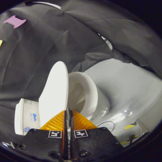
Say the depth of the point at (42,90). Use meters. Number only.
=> 1.056
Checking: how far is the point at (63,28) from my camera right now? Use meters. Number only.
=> 0.533
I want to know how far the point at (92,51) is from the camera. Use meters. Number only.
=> 0.862
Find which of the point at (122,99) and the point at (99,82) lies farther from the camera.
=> point at (99,82)
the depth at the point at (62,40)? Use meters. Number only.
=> 0.683
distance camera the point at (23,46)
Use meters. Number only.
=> 0.500
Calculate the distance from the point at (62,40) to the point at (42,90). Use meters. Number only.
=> 0.921
